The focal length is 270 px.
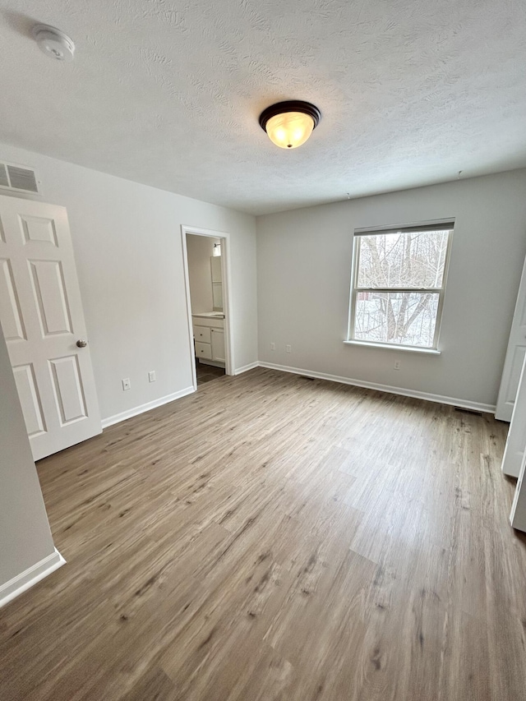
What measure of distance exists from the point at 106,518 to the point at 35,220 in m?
2.26

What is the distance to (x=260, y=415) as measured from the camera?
3129 millimetres

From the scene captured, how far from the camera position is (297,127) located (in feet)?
5.58

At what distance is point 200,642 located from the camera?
1146 mm

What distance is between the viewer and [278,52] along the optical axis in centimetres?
126

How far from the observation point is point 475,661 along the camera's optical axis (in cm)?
108

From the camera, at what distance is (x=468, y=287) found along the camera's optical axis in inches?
119

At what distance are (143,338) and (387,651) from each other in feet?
10.1

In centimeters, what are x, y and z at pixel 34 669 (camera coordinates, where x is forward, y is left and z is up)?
(107, 89, -124)

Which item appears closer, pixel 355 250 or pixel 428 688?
pixel 428 688

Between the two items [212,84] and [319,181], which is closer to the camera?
[212,84]

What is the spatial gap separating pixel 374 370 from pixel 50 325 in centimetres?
368

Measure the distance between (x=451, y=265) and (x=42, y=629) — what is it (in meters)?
4.19

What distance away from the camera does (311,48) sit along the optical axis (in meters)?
1.25

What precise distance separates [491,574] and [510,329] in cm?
237

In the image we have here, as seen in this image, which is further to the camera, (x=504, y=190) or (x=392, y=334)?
(x=392, y=334)

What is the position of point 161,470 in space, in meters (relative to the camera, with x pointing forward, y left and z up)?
(2.22, 0.82, -0.97)

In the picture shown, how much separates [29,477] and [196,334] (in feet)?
12.5

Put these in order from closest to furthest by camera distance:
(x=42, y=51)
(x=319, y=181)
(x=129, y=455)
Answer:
(x=42, y=51) < (x=129, y=455) < (x=319, y=181)

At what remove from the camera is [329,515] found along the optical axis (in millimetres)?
1778

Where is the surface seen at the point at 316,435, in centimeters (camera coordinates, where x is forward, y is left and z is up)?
(269, -53, -84)

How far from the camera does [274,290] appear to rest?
4.52 metres

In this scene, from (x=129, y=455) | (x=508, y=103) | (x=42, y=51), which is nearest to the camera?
(x=42, y=51)
